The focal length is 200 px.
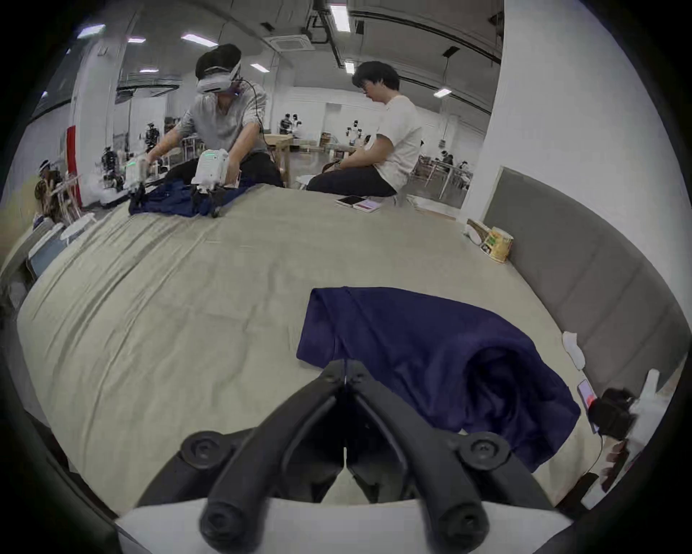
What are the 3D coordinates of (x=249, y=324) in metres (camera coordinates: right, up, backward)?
(-0.151, -0.072, -0.291)

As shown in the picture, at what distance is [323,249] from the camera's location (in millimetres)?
490

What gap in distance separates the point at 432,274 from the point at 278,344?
1.303 feet

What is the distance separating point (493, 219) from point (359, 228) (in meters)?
0.730

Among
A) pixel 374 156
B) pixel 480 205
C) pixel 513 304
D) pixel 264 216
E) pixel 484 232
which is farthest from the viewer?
pixel 480 205

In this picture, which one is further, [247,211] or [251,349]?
[247,211]

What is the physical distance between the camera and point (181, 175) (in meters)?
0.836

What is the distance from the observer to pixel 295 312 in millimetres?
328

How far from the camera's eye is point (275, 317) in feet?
1.025

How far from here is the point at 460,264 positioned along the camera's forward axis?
22.46 inches

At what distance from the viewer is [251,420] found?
0.610ft

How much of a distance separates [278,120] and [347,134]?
9.431ft

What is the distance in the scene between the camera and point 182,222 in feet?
1.620

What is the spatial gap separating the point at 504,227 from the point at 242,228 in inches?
41.25

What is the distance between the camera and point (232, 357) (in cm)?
24.2

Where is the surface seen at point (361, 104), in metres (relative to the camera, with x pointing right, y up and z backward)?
(0.574, 6.635, -6.028)

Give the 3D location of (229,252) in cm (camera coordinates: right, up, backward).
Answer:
(-26.6, 5.8, -41.9)

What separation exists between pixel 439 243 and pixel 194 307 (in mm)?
718

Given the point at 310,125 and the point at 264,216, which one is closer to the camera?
the point at 264,216

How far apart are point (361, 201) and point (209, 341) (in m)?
0.803

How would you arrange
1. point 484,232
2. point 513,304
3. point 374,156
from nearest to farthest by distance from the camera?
1. point 513,304
2. point 484,232
3. point 374,156

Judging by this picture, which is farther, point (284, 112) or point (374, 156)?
point (284, 112)

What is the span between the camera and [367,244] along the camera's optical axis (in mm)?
550
